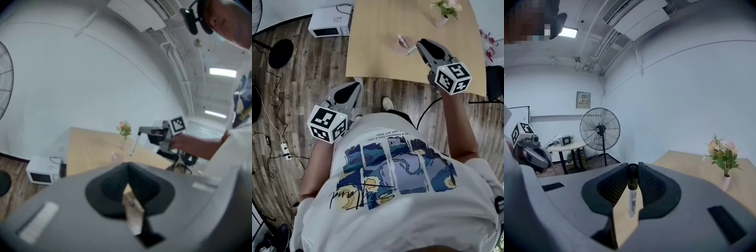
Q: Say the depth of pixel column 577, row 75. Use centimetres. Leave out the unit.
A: 193
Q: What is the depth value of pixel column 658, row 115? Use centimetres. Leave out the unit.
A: 104
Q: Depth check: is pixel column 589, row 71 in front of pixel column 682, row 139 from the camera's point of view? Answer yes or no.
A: no
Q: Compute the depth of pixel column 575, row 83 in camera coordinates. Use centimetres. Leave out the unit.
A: 193
